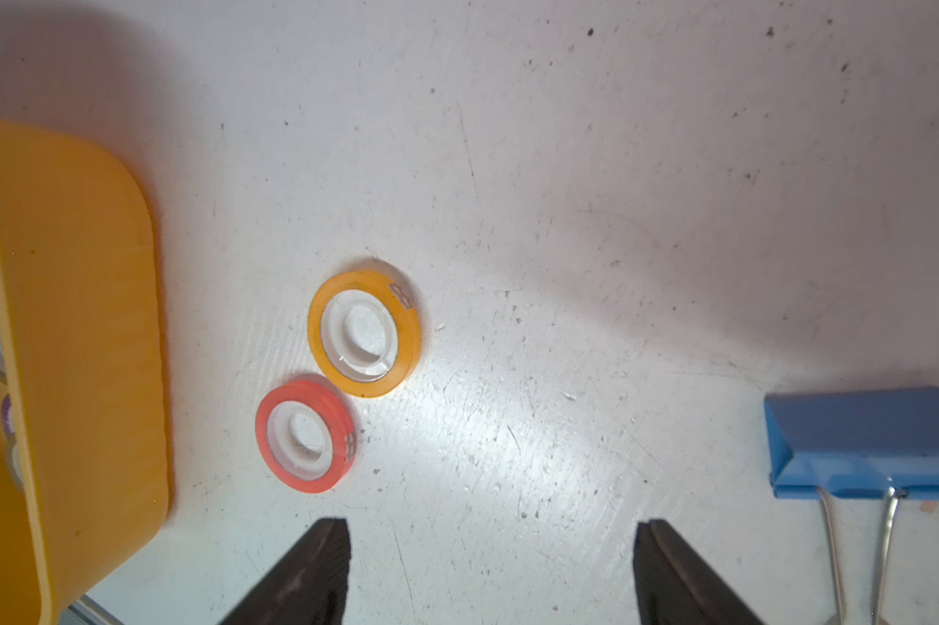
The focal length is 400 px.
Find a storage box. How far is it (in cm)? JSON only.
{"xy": [86, 332], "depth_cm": 18.0}
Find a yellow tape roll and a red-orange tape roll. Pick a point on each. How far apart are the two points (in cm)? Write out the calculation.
Yellow tape roll: pixel (402, 344), depth ≈ 17.3 cm
Red-orange tape roll: pixel (337, 432), depth ≈ 19.2 cm
Gap in the image plane ≈ 5.5 cm
Depth gap = 19.2 - 17.3 = 1.9 cm
Straight-line distance = sqrt(gap in the image plane^2 + depth gap^2) = sqrt(5.5^2 + 1.9^2) = 5.8 cm
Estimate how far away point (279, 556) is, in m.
0.229
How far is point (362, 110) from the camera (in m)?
0.166
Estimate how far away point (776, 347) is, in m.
0.141
